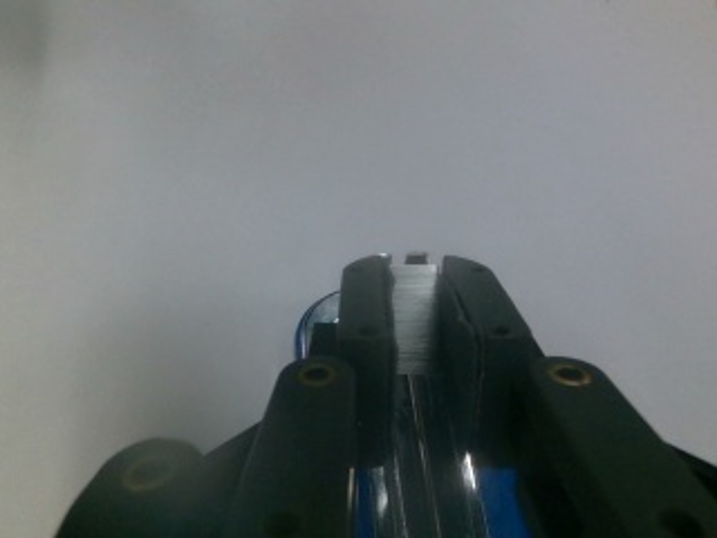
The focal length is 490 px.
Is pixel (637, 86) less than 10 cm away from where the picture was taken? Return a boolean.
False
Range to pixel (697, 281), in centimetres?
Around 16.4 cm.
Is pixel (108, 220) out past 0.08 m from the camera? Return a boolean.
True
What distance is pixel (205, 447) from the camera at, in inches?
Around 5.4 in.
